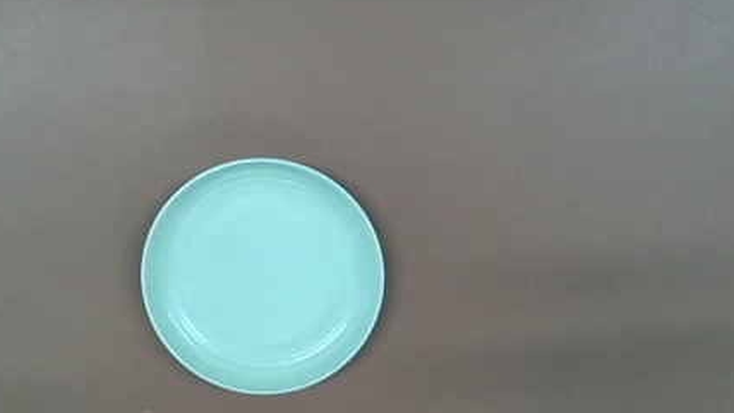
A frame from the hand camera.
Question: Teleop here, how wide is the green plate so I can set the jaws?
Answer: about 7.8 inches

Question: Compute the depth of the green plate in camera coordinates.
Answer: about 22.1 inches

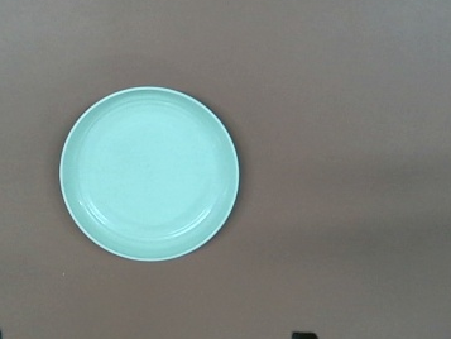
Question: Teleop here, how wide is the plate so I can set the jaws?
Answer: about 7.8 inches

Question: Compute the depth of the plate in camera coordinates.
Answer: about 22.1 inches

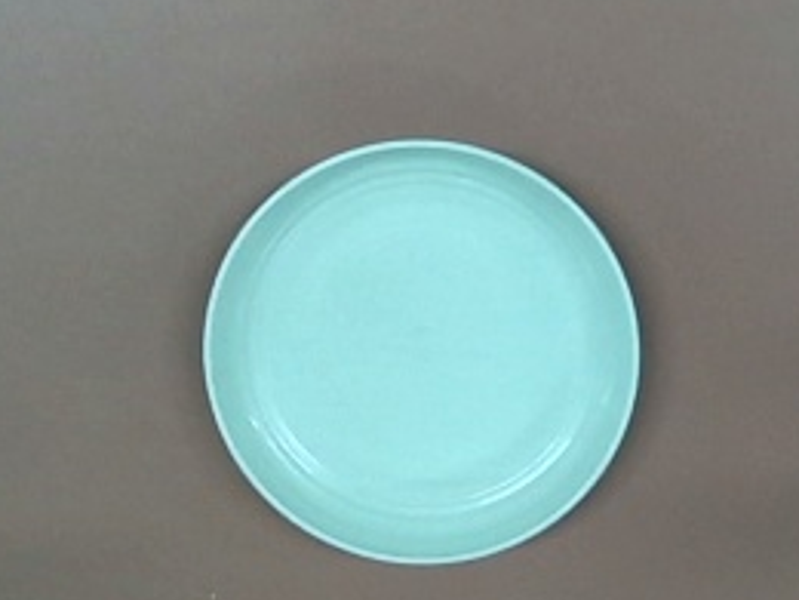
Question: Compute the depth of the plate in camera coordinates.
Answer: about 22.1 inches

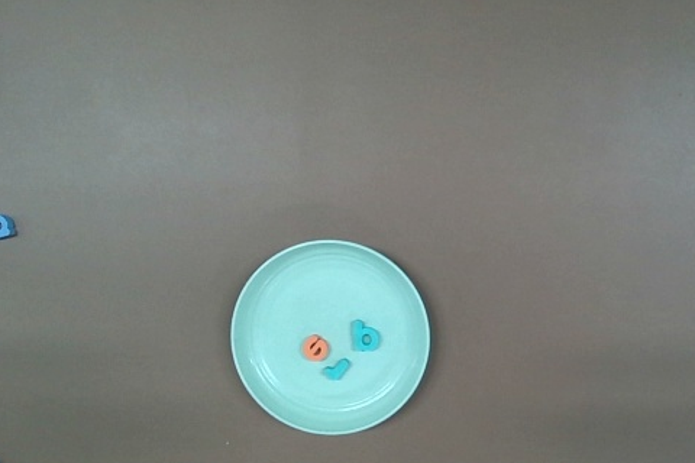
Question: Compute the depth of the plate in camera coordinates.
Answer: about 22.8 inches

